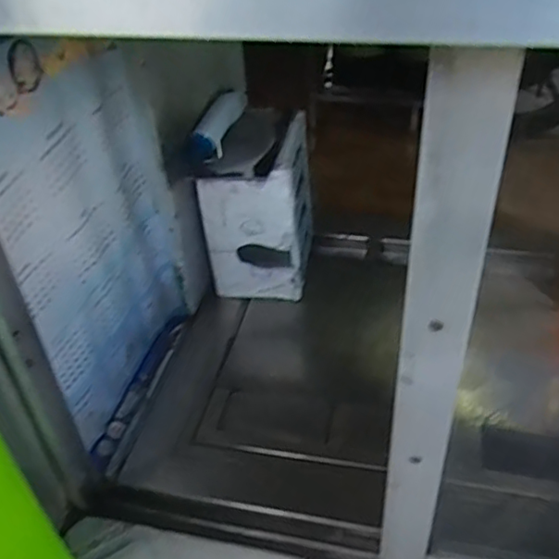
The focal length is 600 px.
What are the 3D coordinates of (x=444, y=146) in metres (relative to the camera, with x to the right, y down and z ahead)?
(0.096, -0.077, 0.345)

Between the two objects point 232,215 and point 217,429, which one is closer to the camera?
point 217,429

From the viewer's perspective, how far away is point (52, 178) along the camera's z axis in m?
0.657

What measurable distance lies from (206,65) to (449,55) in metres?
0.771

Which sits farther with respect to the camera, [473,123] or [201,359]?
[201,359]

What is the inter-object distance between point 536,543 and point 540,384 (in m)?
0.314

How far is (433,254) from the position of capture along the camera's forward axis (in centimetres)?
39.3

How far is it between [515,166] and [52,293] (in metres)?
2.437

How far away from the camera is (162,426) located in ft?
2.830

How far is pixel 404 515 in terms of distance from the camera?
0.594 meters

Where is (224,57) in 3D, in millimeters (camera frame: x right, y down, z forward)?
(-99, -400, 1074)

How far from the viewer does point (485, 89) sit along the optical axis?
32.2cm

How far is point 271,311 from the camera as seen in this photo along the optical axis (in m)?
1.068

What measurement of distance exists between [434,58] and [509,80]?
0.041 metres

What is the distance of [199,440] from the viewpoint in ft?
2.736

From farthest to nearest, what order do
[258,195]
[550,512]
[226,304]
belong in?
[226,304], [258,195], [550,512]

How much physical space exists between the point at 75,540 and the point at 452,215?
2.023 feet

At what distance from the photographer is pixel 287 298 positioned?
1053 millimetres

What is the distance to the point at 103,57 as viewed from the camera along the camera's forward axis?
726 mm

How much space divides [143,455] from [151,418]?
0.205 ft

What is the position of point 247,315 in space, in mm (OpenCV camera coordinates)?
(-56, 63, 1045)

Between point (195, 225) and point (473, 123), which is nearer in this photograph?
point (473, 123)

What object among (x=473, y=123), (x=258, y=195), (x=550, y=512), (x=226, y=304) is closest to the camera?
(x=473, y=123)
